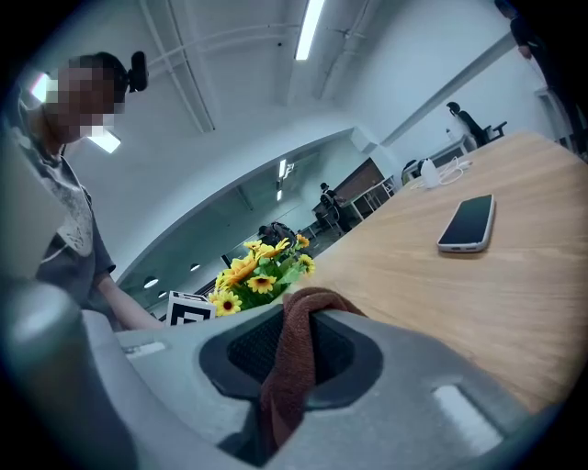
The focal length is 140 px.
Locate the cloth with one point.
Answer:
(291,358)

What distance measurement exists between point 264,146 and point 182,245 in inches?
196.90

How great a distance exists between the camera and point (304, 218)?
5.910 m

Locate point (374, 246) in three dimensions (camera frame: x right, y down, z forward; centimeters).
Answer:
(21.7, 2.7, 35.7)

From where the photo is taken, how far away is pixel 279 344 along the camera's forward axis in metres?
0.084

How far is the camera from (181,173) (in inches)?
74.39

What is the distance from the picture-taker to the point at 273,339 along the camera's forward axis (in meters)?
0.083

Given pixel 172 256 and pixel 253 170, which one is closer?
pixel 253 170

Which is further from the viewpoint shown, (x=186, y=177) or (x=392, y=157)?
(x=392, y=157)

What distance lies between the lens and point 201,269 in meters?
5.174

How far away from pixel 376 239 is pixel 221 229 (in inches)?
238.17

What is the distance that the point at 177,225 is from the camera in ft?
6.535

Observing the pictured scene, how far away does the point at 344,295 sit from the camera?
25.2cm

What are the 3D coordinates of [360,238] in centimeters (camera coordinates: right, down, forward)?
(24.3, 0.5, 49.7)

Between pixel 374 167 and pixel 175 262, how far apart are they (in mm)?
7500

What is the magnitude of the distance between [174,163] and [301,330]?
3.163 m

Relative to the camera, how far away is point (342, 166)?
398.0 centimetres
